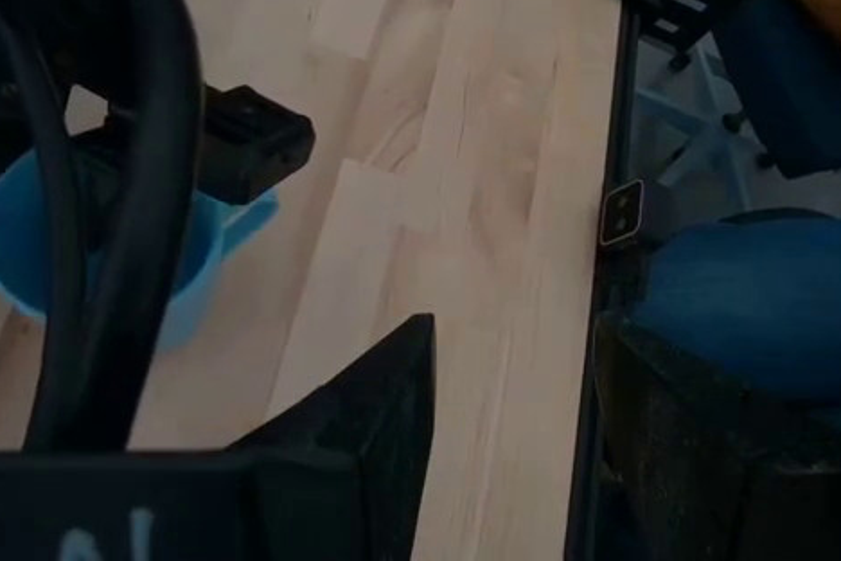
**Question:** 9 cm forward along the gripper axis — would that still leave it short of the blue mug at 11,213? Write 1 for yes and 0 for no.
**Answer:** 1

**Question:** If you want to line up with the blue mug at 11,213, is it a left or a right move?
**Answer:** left

